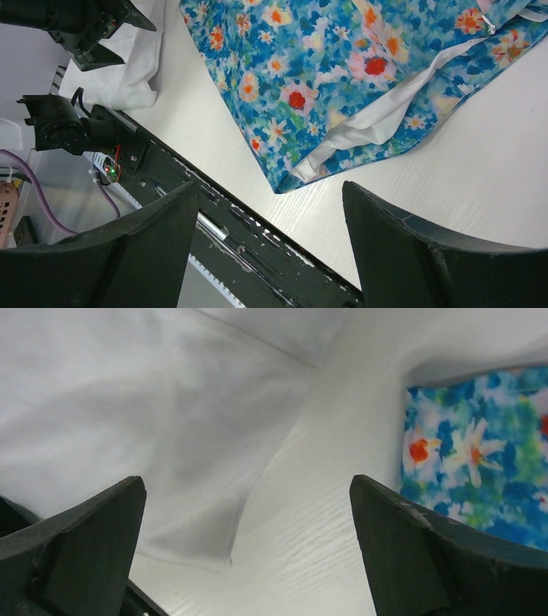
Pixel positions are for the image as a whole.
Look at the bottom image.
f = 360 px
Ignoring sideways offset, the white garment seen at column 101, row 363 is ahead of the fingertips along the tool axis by eight centimetres.
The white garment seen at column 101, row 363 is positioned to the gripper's left.
